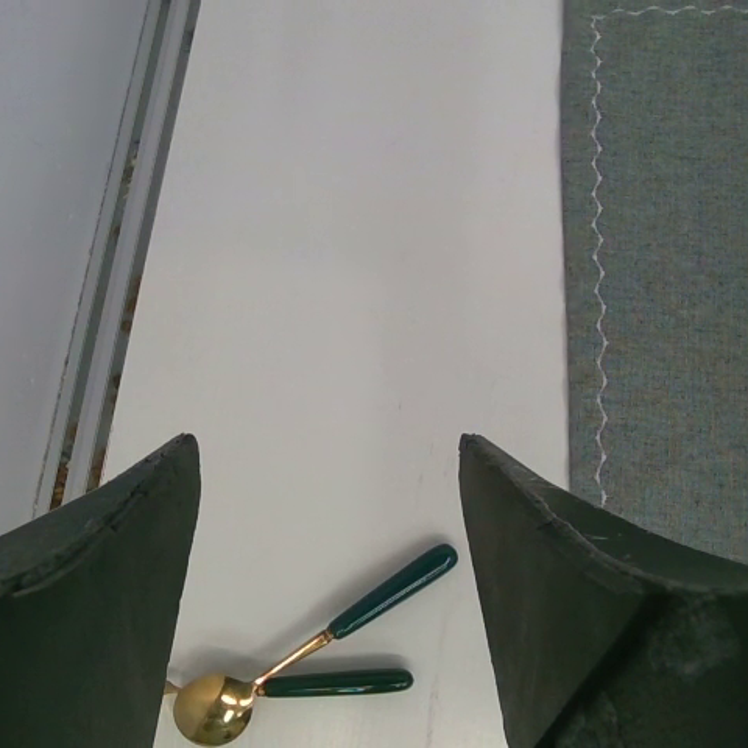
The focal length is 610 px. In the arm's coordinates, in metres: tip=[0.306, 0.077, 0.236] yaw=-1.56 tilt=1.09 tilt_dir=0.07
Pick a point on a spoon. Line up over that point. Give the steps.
Spoon: pixel (212, 709)
Spot straight below the gripper: (373, 481)
Gap right in the picture ≈ -0.094 m
Gap up in the picture ≈ -0.130 m
Picture right, in the arm's axes = (cos(yaw), sin(yaw)) = (cos(-1.56), sin(-1.56)) = (0.011, -1.000)
Picture up, in the arm's axes = (-sin(yaw), cos(yaw)) = (1.000, 0.011)
Move = gap right * picture right + gap up * picture up = -0.094 * (0.011, -1.000) + (-0.130) * (1.000, 0.011) = (-0.131, 0.093) m
New position = tip + move = (0.306, 0.077) + (-0.131, 0.093) = (0.175, 0.170) m
Length of the move = sqrt((-0.131)^2 + 0.093^2) = 0.161 m
Already lined up (within 0.02 m)? 0.161 >= 0.02, so no
